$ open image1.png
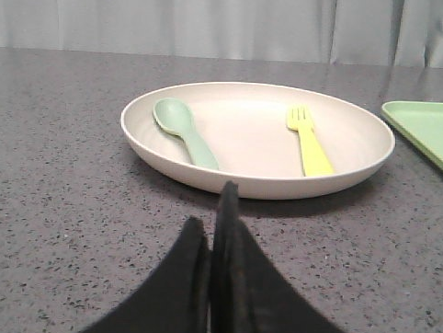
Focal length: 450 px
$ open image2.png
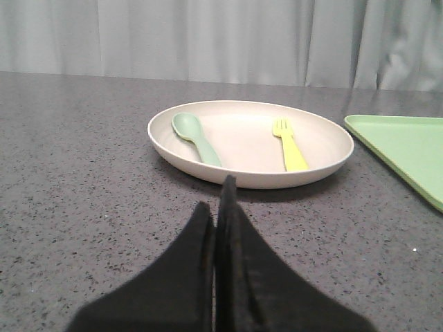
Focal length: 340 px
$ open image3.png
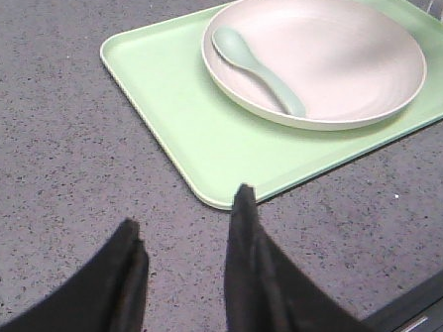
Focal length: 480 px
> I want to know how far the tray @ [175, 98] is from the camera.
Looks like 47.9 cm.
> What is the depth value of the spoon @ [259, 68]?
I'd say 50.1 cm.
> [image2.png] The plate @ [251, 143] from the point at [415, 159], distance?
Straight line: 19.2 cm.
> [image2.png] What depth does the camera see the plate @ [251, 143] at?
Looks like 42.3 cm.
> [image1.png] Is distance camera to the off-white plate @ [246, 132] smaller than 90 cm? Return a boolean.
true
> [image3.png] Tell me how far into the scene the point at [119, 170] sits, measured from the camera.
Around 41.5 cm.
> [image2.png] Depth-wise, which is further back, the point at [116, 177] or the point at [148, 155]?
Probably the point at [148, 155].
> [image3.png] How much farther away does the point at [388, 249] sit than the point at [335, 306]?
It's 29.3 cm deeper.
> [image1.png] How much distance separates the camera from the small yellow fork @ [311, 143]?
About 38.7 cm.
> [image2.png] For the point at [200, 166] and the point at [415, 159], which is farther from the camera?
My answer is the point at [415, 159].
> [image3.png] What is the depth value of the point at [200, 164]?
Roughly 42.3 cm.
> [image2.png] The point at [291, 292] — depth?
Looks like 6.9 cm.
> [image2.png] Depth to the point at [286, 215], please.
The camera is 28.2 cm from the point at [286, 215].
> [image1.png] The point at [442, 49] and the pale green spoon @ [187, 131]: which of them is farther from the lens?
The point at [442, 49], I'd say.
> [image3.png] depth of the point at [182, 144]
43.7 cm or so.
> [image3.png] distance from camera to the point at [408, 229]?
Its depth is about 39.0 cm.
